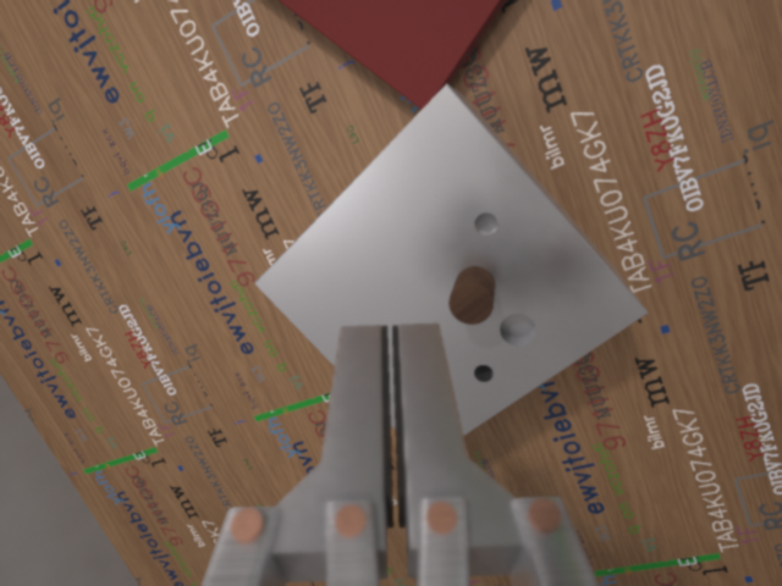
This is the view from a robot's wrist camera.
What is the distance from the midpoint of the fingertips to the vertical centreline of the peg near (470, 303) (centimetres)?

2.1

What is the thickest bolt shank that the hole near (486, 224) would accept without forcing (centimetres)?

0.9

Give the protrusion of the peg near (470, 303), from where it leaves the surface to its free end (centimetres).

2.3

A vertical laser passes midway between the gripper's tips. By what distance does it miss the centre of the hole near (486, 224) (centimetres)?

1.8

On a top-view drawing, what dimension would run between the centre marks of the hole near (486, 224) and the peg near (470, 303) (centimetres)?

2.6

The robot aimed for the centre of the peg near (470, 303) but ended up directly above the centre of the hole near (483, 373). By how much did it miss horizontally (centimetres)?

4.0

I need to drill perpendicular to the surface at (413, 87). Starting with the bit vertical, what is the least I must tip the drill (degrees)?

0

